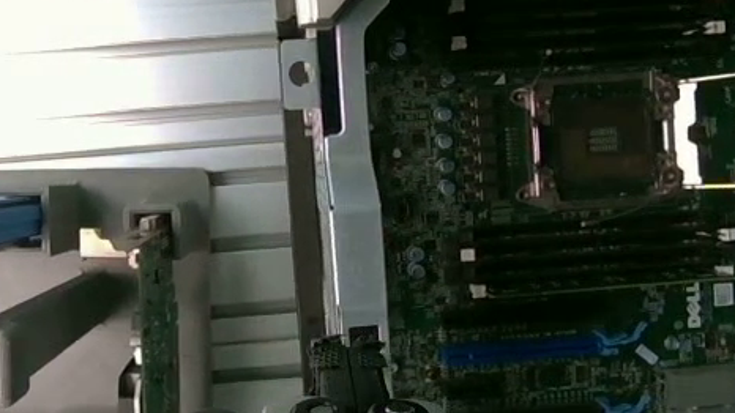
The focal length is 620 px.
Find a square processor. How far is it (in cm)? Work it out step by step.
Location: (600, 130)
Edge pixels: (530, 146), (672, 137)
Apparent span = √((672 - 530)² + (146 - 137)²) = 142 px
Physical span ≈ 8.1 cm
Depth = focal length × physical span / apparent span = 620 × 8.1 / 142 = 35.4 cm
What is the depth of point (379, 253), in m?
0.203
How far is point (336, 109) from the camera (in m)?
0.219
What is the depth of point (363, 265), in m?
0.204
